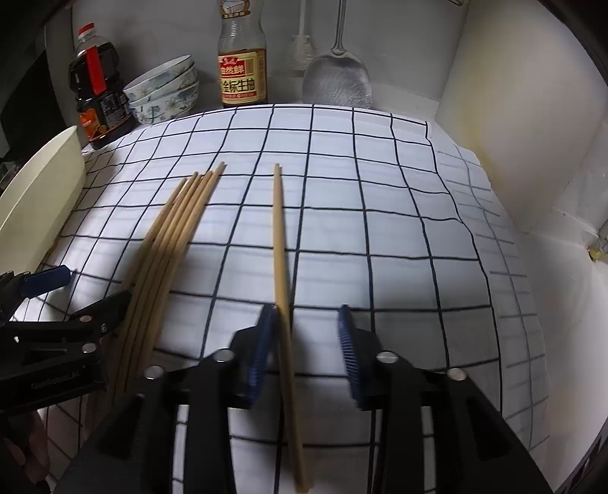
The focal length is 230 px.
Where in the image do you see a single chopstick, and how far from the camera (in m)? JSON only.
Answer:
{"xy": [280, 243], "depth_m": 0.155}

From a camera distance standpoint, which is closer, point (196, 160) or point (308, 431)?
point (308, 431)

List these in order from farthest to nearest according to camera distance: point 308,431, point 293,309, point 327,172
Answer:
point 327,172 > point 293,309 > point 308,431

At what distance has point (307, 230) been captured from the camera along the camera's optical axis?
163 mm

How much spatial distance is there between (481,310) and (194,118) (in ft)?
1.17

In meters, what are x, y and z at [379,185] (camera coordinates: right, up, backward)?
(0.065, 0.065, -0.192)

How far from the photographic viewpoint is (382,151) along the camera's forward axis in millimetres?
222

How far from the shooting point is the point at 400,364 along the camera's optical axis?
7.2 centimetres

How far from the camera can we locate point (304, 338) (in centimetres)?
12.3

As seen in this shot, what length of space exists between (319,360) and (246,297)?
0.183 ft

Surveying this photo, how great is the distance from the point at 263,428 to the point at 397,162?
0.828ft

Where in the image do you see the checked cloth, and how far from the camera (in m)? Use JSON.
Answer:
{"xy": [380, 236], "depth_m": 0.161}

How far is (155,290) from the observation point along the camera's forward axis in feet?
0.43

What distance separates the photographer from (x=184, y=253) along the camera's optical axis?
0.15 meters

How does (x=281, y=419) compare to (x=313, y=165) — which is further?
(x=313, y=165)

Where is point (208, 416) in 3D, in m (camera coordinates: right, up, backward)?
(-0.026, -0.043, -0.049)

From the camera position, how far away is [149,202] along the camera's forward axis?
17.8cm

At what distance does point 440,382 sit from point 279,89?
0.41 m

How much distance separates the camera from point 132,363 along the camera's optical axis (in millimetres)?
103
